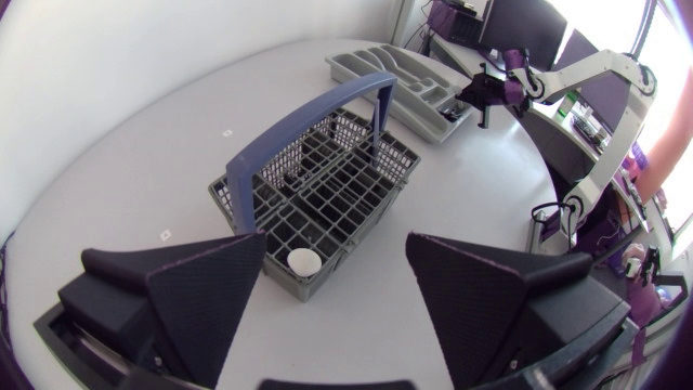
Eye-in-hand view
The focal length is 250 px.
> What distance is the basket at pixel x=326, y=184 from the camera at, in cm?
26.6
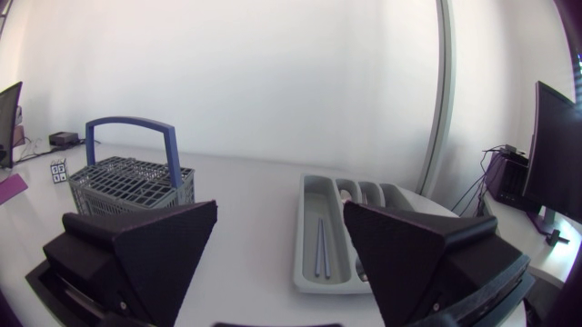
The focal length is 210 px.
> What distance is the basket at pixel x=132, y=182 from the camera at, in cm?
25.6
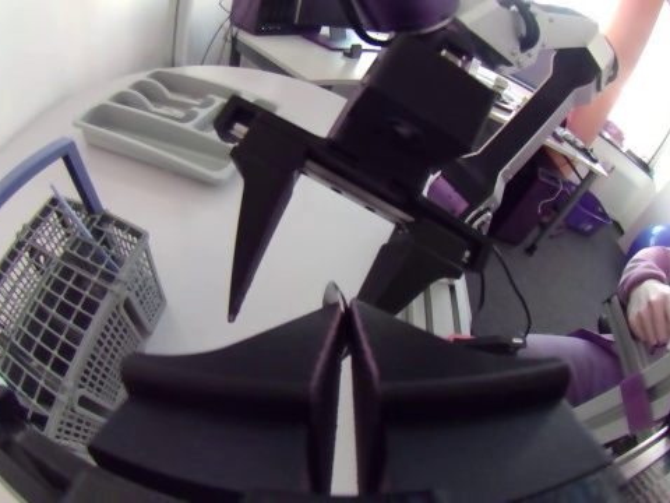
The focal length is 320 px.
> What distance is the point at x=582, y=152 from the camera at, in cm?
129.7
